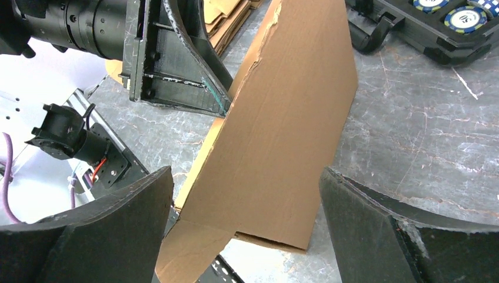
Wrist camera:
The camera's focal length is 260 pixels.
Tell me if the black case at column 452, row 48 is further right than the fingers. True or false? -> true
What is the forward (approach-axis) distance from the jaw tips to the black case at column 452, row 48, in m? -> About 0.195 meters along the axis.
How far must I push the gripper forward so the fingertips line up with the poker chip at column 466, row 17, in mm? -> Around 230 millimeters to go.
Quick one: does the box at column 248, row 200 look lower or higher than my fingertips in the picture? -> The box at column 248, row 200 is lower in the picture.
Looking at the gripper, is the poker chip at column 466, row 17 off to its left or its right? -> Going by the photo, right.
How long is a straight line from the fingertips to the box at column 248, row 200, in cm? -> About 4.8 centimeters.
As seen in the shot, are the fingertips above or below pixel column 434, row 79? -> In the shot, the fingertips are below pixel column 434, row 79.
